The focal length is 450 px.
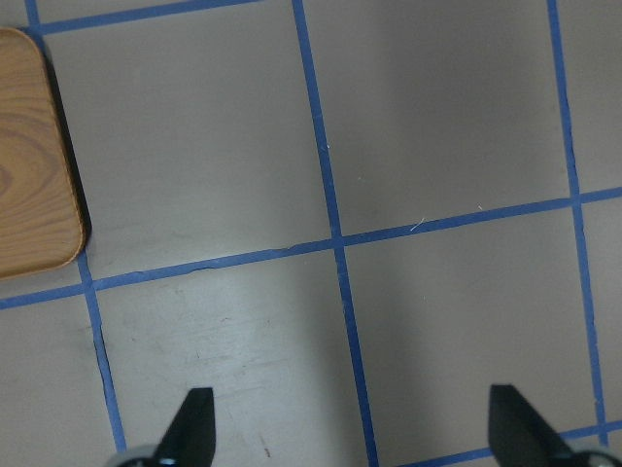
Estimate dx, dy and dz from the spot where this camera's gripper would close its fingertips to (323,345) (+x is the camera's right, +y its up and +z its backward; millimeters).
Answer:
(-4, -53, -283)

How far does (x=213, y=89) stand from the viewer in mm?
423

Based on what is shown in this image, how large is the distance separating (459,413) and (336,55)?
37.4cm

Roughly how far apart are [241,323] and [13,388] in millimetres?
228

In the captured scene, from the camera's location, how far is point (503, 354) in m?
0.454

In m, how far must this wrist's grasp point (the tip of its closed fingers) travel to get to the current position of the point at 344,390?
0.304

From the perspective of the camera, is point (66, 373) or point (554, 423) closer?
point (66, 373)

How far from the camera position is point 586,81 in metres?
0.440

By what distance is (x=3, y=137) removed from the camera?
0.413m

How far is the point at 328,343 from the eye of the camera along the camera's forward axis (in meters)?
0.444

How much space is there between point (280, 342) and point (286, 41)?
289 millimetres

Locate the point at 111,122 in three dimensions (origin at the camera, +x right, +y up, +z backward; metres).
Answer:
(-0.191, 0.103, -0.420)

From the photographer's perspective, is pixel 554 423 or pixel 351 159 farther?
pixel 554 423

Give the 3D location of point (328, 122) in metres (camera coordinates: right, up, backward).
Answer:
(0.012, 0.106, -0.430)

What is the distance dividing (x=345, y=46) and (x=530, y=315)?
1.057 feet

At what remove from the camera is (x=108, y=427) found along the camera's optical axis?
43.8 centimetres

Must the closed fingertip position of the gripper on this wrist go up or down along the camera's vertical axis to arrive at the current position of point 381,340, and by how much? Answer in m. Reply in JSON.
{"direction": "down", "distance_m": 0.048}

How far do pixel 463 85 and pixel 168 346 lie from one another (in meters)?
0.381

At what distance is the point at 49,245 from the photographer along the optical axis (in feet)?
1.380

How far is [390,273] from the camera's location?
1.453 ft

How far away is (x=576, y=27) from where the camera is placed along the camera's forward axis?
0.436m

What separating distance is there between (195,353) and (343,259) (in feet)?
0.560

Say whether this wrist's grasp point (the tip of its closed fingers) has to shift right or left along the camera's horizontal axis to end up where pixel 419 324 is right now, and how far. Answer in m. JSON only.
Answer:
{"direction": "right", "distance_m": 0.092}

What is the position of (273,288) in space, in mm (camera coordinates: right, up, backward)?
(-41, -54, -438)
